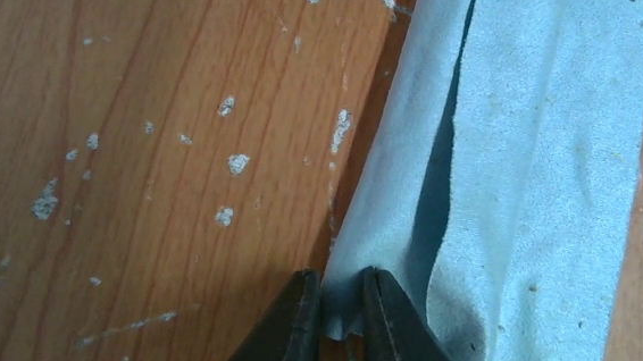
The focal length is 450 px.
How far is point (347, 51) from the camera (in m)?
0.107
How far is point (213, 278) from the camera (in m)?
0.098
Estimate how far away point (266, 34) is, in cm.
10.7
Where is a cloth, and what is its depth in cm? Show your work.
Pixel: (554, 90)
Edges: (390, 87), (642, 138)
Apparent size = √((642 - 390)² + (138 - 87)²) = 257 px
Physical size ≈ 6.2 cm
Distance = focal length × physical size / apparent size = 450 × 6.2 / 257 = 10.9 cm
